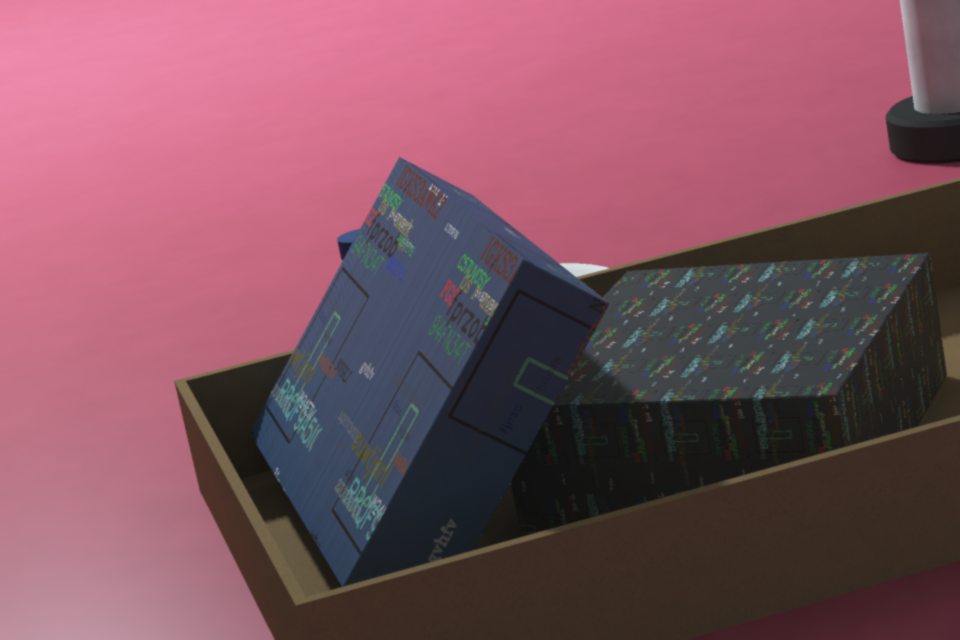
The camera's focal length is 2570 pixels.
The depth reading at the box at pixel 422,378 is 4.5 ft.
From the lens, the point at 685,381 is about 4.6 ft away.
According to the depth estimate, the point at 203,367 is 6.1 ft from the camera.
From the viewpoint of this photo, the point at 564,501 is 4.7 ft away.
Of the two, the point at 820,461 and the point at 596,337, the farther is the point at 596,337.
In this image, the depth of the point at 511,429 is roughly 4.4 ft.
